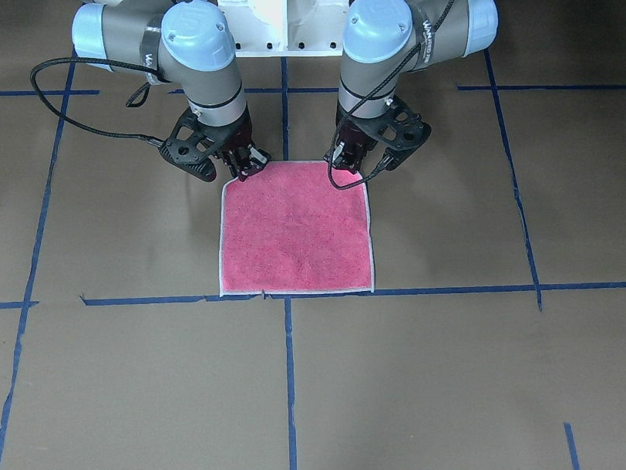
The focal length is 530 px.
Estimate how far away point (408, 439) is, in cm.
75.4
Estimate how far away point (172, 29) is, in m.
0.589
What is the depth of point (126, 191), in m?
0.891
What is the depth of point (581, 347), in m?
0.817
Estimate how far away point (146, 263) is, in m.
0.845
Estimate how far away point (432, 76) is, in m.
1.019
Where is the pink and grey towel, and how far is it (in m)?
(285, 228), 0.884 m
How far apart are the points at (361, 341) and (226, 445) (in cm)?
24.3
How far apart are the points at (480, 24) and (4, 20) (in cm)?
90.7
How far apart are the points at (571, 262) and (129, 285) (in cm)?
71.1
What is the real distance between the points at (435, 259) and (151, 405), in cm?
48.5
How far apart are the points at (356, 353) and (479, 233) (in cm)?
28.9
